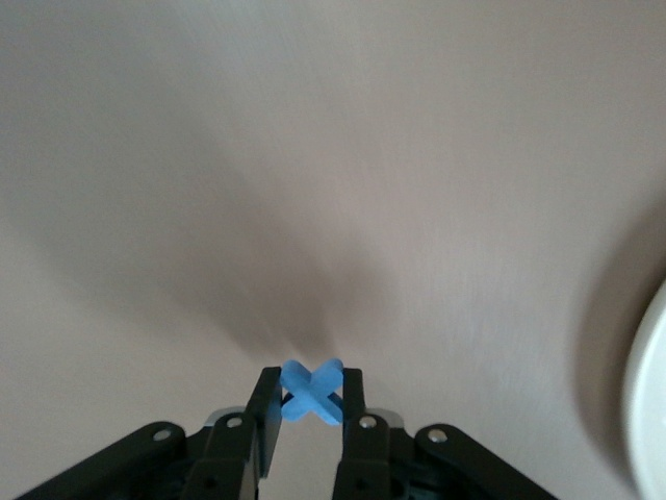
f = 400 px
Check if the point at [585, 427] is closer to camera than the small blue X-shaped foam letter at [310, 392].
no
